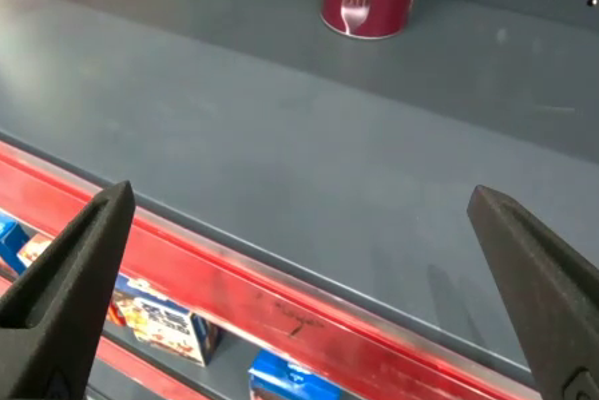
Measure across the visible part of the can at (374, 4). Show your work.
Physical size ≈ 6.9 cm
Edges: (322, 4), (411, 4)
Size in the image = 411 - 322 = 89 px
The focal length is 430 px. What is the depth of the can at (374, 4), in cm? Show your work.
Depth = focal length * physical size / size in the image = 430 * 6.9 / 89 = 33.3 cm
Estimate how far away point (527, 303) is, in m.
0.096
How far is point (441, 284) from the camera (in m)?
0.232
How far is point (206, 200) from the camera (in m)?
0.257
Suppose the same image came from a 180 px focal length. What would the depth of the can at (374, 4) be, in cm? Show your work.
Depth = focal length * physical size / size in the image = 180 * 6.9 / 89 = 14.0 cm
